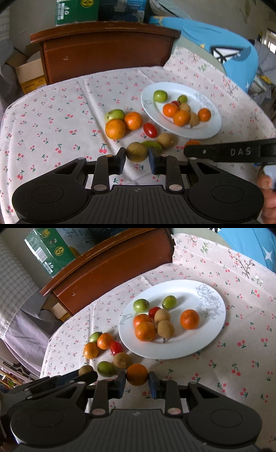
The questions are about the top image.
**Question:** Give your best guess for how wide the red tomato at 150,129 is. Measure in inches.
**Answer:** ~0.8 in

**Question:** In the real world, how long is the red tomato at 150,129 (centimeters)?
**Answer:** ~2.9 cm

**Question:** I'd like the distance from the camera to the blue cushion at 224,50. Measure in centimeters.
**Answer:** ~27.5 cm

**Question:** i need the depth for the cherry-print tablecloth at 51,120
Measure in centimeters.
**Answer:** ~21.8 cm

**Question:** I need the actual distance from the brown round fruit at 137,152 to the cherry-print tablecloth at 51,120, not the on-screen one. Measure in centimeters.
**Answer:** ~19.2 cm

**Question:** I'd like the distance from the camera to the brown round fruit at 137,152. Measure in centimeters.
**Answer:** ~14.5 cm

